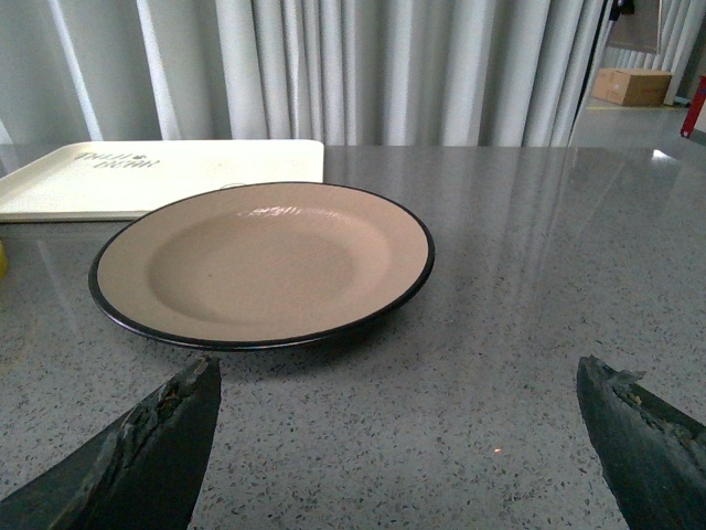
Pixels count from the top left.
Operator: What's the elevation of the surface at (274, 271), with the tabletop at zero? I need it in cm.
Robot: About 1.6 cm
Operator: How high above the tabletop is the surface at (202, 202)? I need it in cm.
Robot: About 4.8 cm
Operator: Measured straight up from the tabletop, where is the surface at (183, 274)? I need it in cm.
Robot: About 2.2 cm
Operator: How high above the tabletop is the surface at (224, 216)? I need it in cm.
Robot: About 3.7 cm
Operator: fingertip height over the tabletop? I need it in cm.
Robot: About 11.4 cm
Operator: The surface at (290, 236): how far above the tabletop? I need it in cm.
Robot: About 2.4 cm
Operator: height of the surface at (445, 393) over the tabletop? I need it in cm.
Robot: About 0.0 cm
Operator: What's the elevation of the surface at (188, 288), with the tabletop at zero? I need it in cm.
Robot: About 1.8 cm
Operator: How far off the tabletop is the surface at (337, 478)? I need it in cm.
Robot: About 0.0 cm
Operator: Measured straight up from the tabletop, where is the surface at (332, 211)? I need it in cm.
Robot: About 3.9 cm
